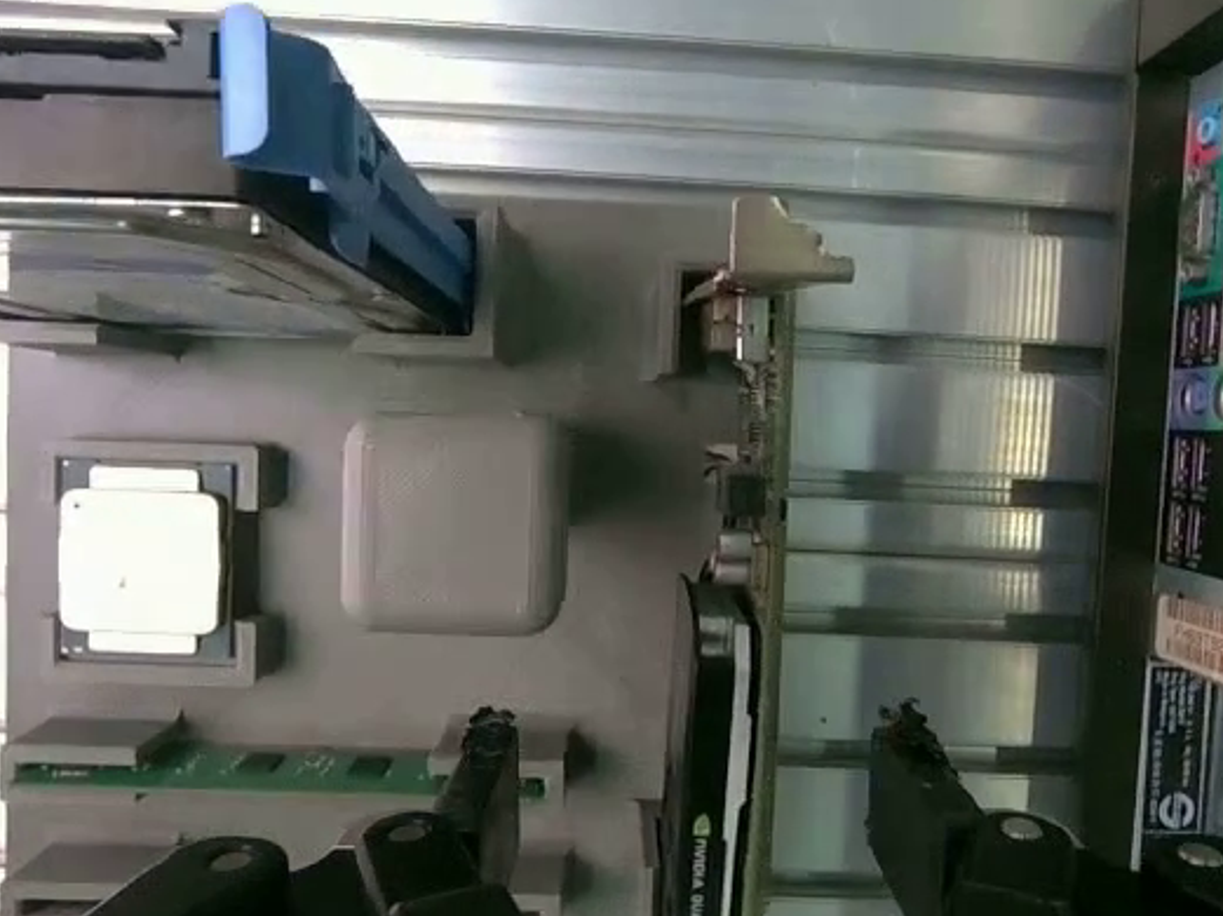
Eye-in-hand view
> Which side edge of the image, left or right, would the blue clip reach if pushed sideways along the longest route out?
Right
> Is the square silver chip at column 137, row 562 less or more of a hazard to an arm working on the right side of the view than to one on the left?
Less
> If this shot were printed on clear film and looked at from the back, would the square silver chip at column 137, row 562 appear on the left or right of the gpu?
Right
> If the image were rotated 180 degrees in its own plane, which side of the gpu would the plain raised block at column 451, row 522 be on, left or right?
Right
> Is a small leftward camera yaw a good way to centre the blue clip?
Yes
